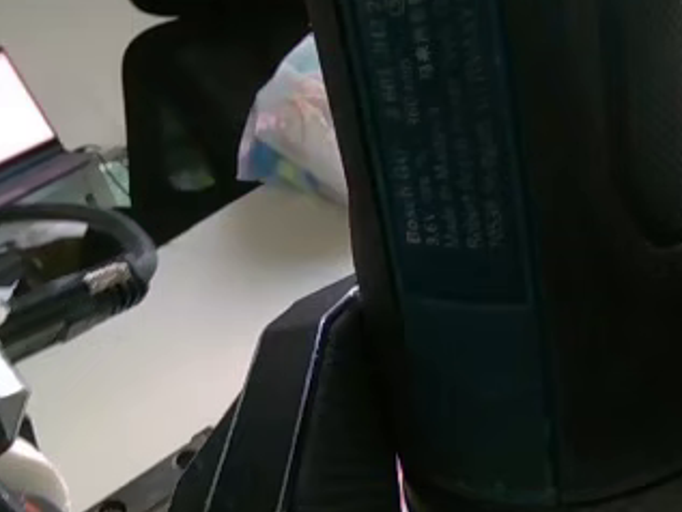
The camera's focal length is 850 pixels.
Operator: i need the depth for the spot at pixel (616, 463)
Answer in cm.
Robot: Its depth is about 7.4 cm.
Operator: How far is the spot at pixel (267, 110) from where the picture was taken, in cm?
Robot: The depth is 65.9 cm.
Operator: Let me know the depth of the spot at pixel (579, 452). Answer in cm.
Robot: 7.4 cm or so.
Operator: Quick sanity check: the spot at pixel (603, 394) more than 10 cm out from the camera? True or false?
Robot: false
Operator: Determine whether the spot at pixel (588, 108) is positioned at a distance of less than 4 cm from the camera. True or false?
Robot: false
